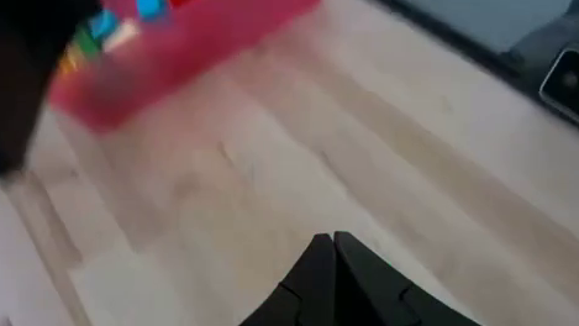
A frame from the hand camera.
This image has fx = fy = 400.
What depth would a depth sensor at the camera report for the spot at (48, 137)?
Options: 17.3 cm | 32.4 cm | 60.7 cm
Answer: 32.4 cm
I'm wondering how far the spot at (48, 137) is from the spot at (32, 84).
Options: 27.5 cm | 39.5 cm
Answer: 27.5 cm
farther from camera: the spot at (32, 84) than the spot at (303, 306)?
Options: No | Yes
Answer: Yes
Is the spot at (117, 115) farther from the camera than the spot at (161, 242), or is it the other way around?
Options: the spot at (117, 115) | the spot at (161, 242)
Answer: the spot at (117, 115)
